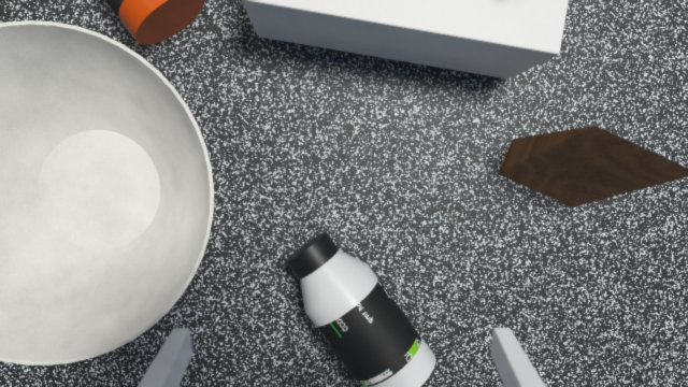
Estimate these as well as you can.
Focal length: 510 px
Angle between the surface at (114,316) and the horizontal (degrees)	59
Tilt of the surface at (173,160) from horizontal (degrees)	52
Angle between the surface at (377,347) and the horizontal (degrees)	2
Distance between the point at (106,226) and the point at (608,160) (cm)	29.2
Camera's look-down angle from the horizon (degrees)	86
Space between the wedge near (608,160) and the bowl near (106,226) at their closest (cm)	17.7
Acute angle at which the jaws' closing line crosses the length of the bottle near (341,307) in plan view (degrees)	54
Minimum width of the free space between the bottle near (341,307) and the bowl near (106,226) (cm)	5.4
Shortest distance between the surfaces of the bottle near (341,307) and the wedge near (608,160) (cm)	10.5
